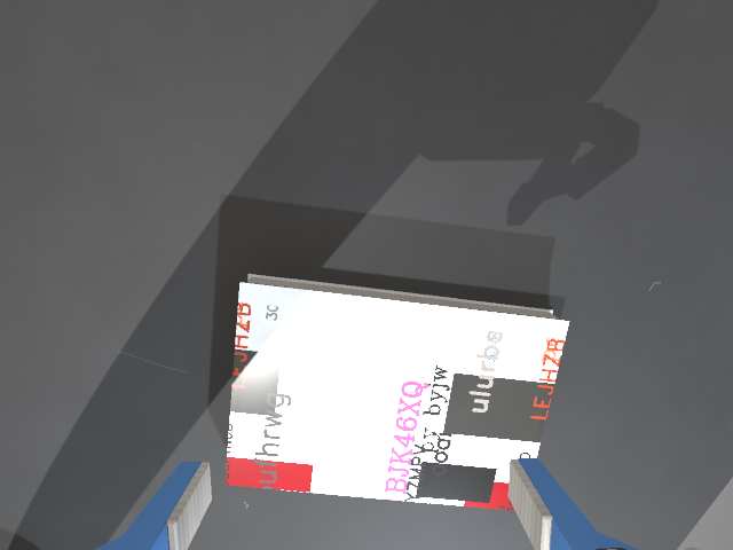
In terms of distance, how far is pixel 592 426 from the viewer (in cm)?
28.0

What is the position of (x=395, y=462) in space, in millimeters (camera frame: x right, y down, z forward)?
(17, 107, 257)

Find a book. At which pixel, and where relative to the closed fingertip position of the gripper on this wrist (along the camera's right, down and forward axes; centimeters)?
(386, 392), offset (1.3, 1.0, 12.7)

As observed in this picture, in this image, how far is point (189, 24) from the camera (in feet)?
0.729

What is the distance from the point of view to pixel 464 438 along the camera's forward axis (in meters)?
0.255

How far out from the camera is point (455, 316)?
0.783 ft

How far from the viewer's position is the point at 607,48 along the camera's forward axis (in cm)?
23.2

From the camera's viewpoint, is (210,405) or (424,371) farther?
(210,405)

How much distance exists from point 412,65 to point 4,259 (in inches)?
9.51

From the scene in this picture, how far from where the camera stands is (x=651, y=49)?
9.15 inches

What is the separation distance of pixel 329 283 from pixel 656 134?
0.194 meters

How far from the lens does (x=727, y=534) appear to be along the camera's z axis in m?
1.110

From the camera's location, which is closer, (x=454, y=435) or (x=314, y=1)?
(x=314, y=1)

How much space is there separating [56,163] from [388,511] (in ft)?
0.912

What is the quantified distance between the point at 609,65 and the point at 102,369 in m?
0.324

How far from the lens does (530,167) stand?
0.799 ft

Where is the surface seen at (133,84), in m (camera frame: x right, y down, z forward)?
(-0.118, -0.096, 0.227)

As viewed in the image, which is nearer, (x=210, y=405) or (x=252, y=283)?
(x=252, y=283)
